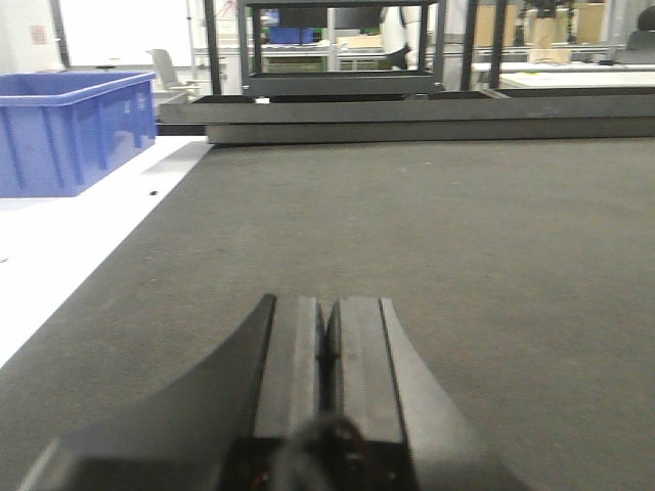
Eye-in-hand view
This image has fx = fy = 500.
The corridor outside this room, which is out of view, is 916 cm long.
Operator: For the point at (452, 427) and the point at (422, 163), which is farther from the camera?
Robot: The point at (422, 163) is deeper.
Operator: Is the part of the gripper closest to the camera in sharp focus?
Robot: No, the gripper at the bottom of the photo looks blurry.
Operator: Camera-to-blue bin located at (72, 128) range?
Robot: Its depth is about 82.0 centimeters.
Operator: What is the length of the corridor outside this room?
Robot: The corridor outside this room is 916 cm long.
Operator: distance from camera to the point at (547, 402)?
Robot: I'd estimate 30.8 centimeters.
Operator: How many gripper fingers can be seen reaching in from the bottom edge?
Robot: Two fingers
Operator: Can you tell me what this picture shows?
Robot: A wide, bare grey-brown surface stretches away from a dark gripper at the bottom edge, with a blue bin on the left and a dark frame and cluttered workspace in the background.
